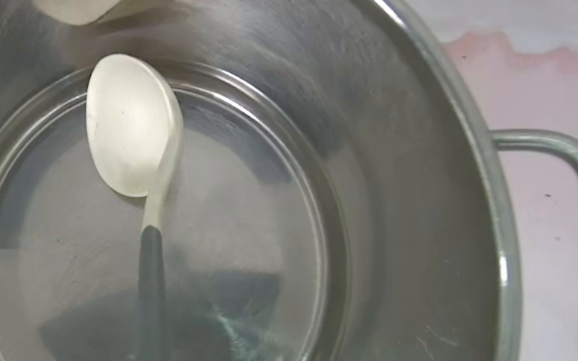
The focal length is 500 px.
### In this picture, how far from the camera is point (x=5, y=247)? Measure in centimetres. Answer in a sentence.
The depth is 30.0 cm.

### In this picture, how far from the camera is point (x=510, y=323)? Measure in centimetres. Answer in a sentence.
The depth is 19.2 cm.

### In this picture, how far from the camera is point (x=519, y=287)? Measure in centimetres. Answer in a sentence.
The depth is 19.4 cm.

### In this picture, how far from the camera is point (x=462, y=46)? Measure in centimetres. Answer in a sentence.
The depth is 39.7 cm.

